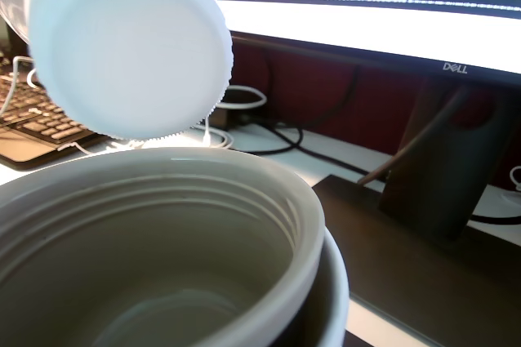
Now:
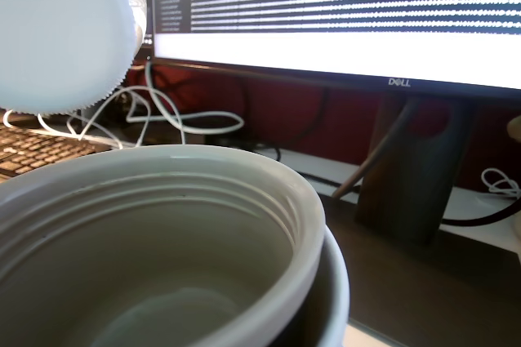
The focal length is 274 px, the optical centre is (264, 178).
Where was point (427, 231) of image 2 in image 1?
[454, 226]
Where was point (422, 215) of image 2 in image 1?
[451, 210]
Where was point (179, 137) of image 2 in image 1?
hidden
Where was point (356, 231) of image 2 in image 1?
[379, 219]
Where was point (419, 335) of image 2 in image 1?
[441, 329]
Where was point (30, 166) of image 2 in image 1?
[56, 128]
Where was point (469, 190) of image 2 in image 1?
[497, 187]
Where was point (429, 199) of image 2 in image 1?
[461, 194]
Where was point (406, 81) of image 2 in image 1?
[463, 67]
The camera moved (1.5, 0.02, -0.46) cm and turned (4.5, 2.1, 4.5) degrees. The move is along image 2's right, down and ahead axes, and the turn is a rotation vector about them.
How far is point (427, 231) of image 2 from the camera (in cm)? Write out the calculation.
Same point in image 1: (454, 226)
Lens distortion: small
Without the rotation = (454, 226) rotated by (-4.5, -2.1, -4.5) degrees = (446, 232)
Disparity in x = 446 - 427 = 19 px
Pixels from centre = 446 - 264 = 182 px
Depth = (focal length × move right - pixels from centre × move ahead) / disparity = (274 × 1.5 - 182 × (-0.46)) / 19 = (411 - (-83.72)) / 19 = 494.72 / 19 = 26.0 cm
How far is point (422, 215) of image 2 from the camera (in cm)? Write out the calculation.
Same point in image 1: (451, 210)
Lens distortion: small
Without the rotation = (451, 210) rotated by (-4.5, -2.1, -4.5) degrees = (441, 217)
Disparity in x = 441 - 422 = 19 px
Pixels from centre = 441 - 264 = 177 px
Depth = (focal length × move right - pixels from centre × move ahead) / disparity = (274 × 1.5 - 177 × (-0.46)) / 19 = (411 - (-81.42)) / 19 = 492.42 / 19 = 25.9 cm
